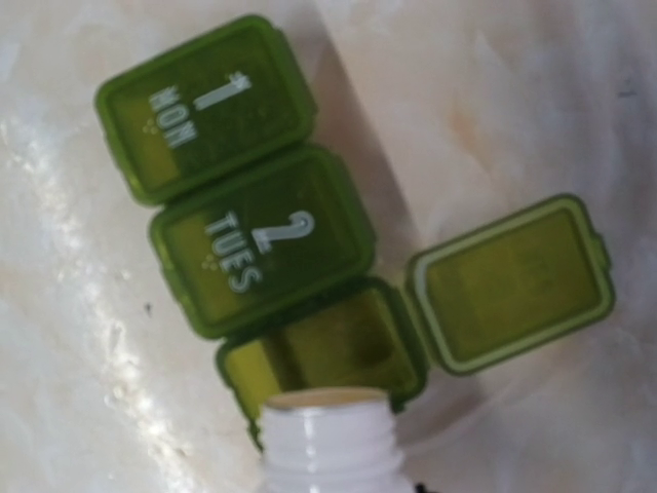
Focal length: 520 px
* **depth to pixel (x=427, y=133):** 0.126 m
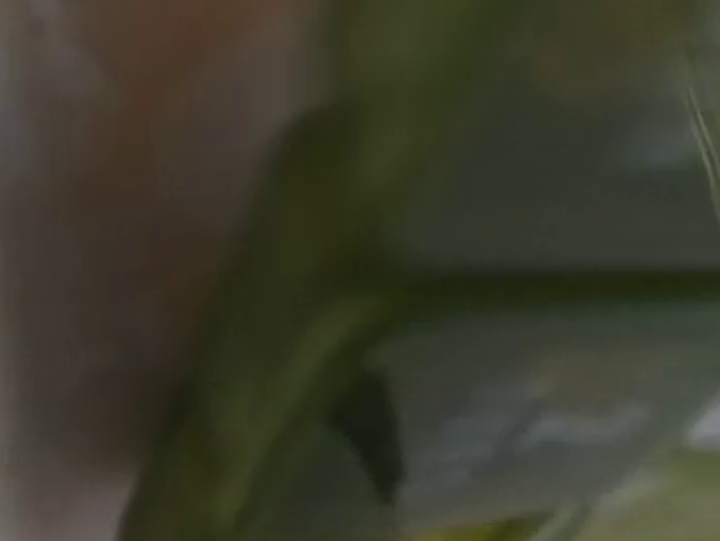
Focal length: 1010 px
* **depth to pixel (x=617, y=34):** 0.100 m
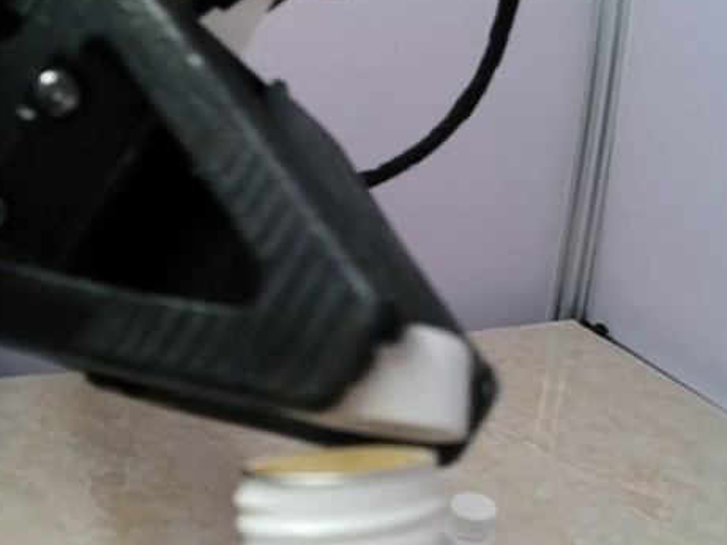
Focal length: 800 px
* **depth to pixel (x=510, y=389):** 0.769 m
